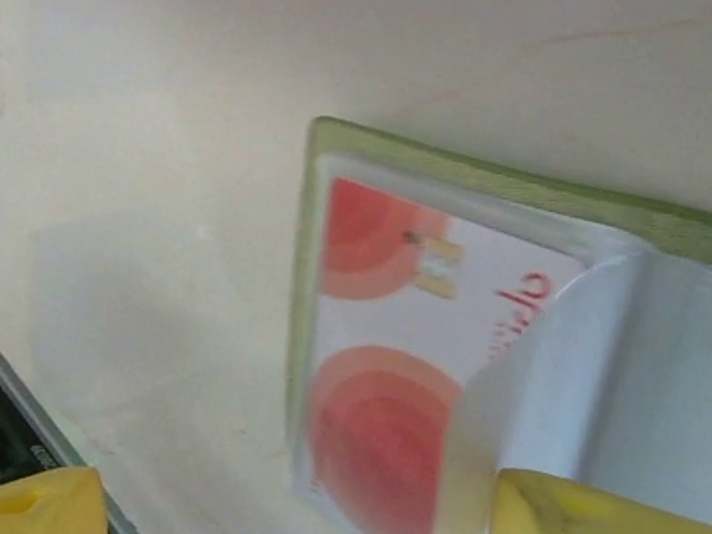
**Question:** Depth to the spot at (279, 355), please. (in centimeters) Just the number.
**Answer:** 20.8

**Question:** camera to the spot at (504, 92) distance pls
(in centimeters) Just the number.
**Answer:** 13.9

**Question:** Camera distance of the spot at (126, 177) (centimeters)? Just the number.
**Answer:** 24.7

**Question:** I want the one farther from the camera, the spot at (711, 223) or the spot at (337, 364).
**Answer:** spot at (337, 364)

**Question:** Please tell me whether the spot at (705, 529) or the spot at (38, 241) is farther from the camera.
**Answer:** spot at (38, 241)

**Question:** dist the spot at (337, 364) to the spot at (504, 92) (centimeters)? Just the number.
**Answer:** 7.0

